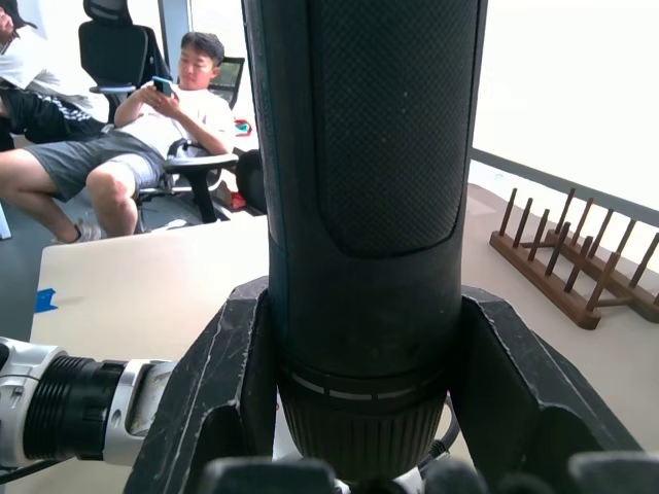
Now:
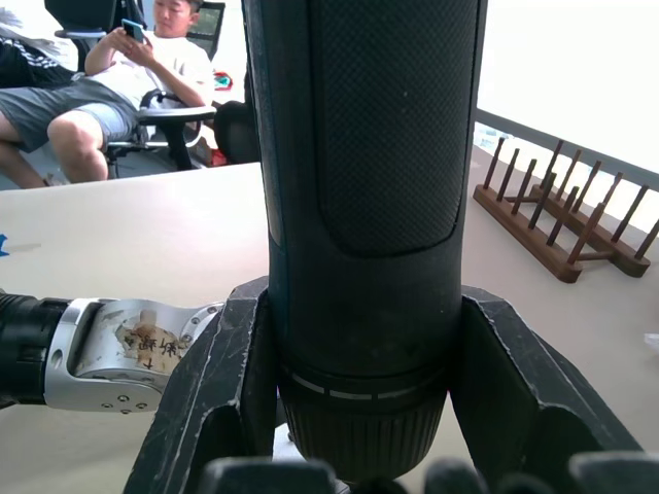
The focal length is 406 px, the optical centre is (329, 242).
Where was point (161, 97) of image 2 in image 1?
[186, 145]
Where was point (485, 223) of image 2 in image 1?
[502, 269]
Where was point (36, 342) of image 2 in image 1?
[99, 402]
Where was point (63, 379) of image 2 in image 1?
[121, 437]
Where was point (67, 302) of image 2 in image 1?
[123, 364]
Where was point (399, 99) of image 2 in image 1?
on the gripper
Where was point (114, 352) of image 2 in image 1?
hidden
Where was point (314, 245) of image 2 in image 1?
on the gripper
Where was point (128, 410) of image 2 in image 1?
hidden
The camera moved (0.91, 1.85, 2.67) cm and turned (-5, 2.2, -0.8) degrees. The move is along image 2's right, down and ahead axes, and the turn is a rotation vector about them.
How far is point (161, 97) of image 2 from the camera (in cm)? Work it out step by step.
Match in image 1: (186, 145)
Lens distortion: small
With the camera's turn undone = (186, 145) rotated by (5, -2.2, 0.8) degrees = (166, 103)
Shift in y = 103 − 97 = 6 px, too small to triangulate
Estimated depth ≈ 156.6 cm
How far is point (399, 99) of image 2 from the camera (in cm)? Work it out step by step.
Match in image 1: it moves with the camera, so can't triangulate
Estimated depth ≈ 5.7 cm
